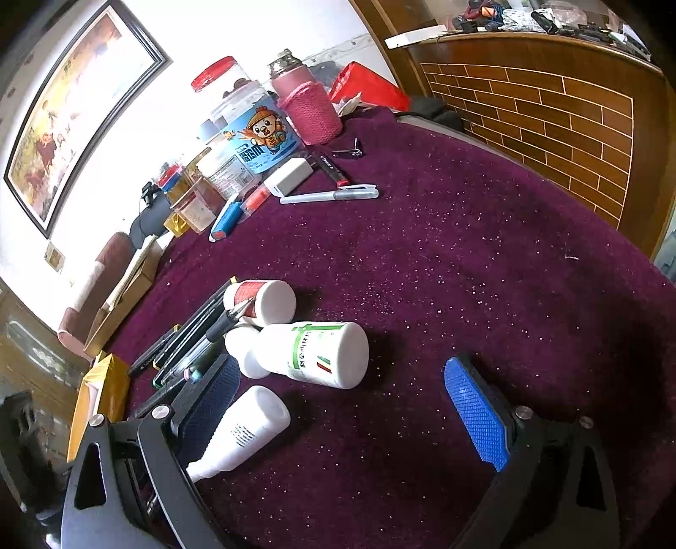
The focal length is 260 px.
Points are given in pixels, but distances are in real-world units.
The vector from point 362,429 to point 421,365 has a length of 43 mm.
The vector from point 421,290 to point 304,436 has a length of 105 mm.
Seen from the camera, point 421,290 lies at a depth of 146 mm.
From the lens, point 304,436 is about 124 mm away.
